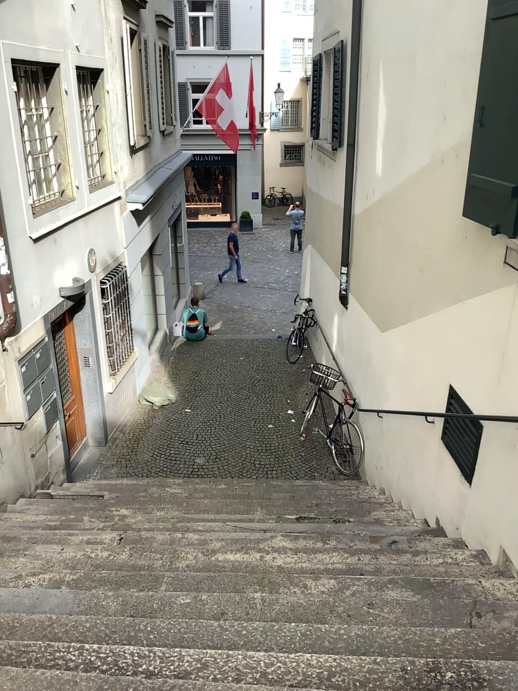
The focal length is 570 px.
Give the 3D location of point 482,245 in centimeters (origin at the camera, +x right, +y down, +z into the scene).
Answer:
(139, -57, 355)

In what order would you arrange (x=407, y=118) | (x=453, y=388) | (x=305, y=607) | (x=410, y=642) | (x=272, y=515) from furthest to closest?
(x=272, y=515), (x=407, y=118), (x=453, y=388), (x=305, y=607), (x=410, y=642)

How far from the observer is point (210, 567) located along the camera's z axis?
3137 millimetres

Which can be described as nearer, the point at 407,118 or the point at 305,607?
the point at 305,607

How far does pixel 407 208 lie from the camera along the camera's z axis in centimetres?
454

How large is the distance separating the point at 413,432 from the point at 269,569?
210 cm

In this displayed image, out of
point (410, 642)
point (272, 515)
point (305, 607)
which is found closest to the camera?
point (410, 642)

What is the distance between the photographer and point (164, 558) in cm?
332

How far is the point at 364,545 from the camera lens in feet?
12.0

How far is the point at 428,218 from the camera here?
4.28 m

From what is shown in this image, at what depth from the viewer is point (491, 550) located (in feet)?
11.1

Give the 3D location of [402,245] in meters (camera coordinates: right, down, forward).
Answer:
(1.18, -0.76, 4.72)

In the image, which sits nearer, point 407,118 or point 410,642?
point 410,642

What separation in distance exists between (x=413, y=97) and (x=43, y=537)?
405cm

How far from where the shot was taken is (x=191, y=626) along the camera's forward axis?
2.27 m

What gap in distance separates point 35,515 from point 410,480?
3065 mm

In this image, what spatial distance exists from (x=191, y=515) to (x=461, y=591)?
2.37 m

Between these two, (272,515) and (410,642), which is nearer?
(410,642)

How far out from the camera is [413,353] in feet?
15.4

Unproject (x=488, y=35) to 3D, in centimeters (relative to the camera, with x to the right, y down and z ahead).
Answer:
(124, -163, 309)

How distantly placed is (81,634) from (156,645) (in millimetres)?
341

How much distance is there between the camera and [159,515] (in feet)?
15.0

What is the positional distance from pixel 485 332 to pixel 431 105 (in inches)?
65.9
